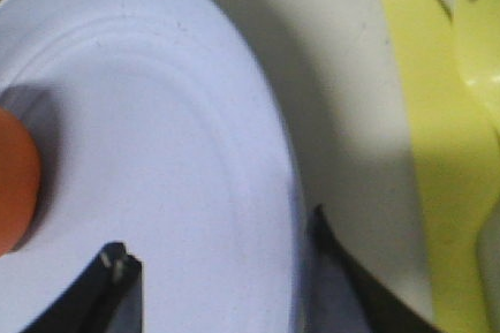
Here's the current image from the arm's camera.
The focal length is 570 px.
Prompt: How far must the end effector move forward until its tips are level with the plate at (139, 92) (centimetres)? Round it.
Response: ~13 cm

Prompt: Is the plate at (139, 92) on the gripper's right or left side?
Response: left

